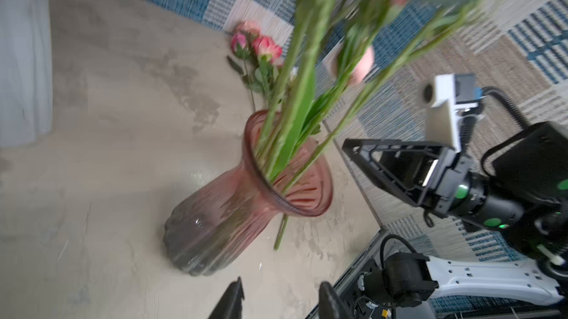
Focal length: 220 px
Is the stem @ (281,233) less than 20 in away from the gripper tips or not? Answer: Yes.
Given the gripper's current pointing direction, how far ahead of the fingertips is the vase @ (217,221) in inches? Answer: 4.7 in.
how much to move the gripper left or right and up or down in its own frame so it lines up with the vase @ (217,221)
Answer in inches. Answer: Left: 2.5 in, then down: 2.2 in.
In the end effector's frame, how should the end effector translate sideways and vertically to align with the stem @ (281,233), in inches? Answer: Right: 0.2 in, then down: 8.0 in.
